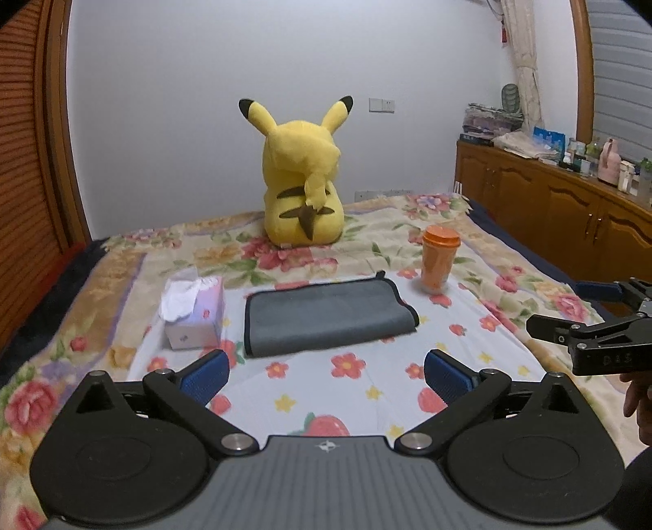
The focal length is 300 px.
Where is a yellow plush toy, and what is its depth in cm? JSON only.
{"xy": [304, 212], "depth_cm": 79.0}
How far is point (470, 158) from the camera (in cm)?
176.4
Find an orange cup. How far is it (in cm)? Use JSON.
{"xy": [442, 241], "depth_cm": 56.7}
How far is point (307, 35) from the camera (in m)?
1.319
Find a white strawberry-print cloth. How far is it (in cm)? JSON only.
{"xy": [370, 387], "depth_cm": 42.0}
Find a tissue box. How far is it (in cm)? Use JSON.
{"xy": [198, 330], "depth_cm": 46.4}
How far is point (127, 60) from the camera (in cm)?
109.4
